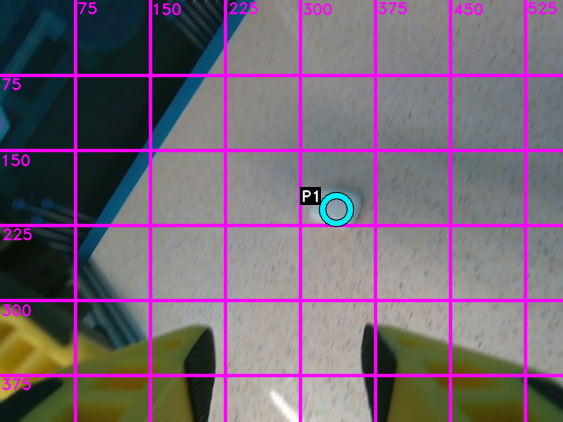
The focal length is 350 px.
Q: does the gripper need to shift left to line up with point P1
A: No.
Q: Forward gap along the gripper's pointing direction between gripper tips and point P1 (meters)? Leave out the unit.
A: 0.284
